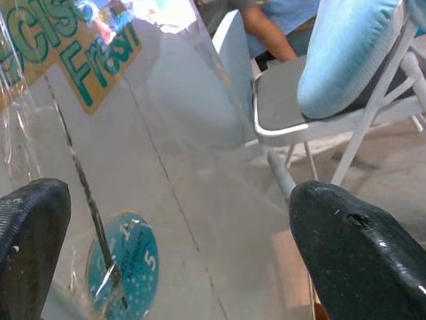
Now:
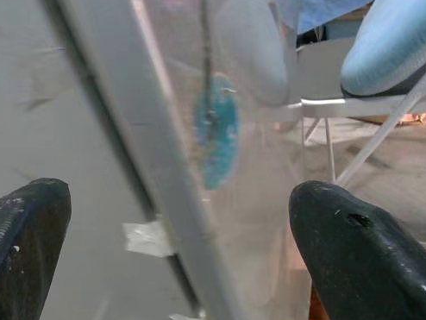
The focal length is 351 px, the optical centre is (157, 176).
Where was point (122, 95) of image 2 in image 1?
hidden
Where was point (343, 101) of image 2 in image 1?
[306, 126]
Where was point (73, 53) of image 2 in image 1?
out of view
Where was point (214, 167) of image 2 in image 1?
[138, 298]
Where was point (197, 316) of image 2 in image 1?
out of view
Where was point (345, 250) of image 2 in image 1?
on the gripper
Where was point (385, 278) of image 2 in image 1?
on the gripper
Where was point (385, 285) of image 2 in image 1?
on the gripper
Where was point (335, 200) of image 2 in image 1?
on the gripper
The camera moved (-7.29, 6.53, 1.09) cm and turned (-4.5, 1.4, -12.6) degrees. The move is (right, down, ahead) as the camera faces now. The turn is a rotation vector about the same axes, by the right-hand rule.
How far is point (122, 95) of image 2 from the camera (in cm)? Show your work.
Same point in image 1: hidden, so can't triangulate
Depth ≈ 17.3 cm
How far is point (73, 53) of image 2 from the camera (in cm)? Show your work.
Same point in image 1: out of view, so can't triangulate
Depth ≈ 16.8 cm
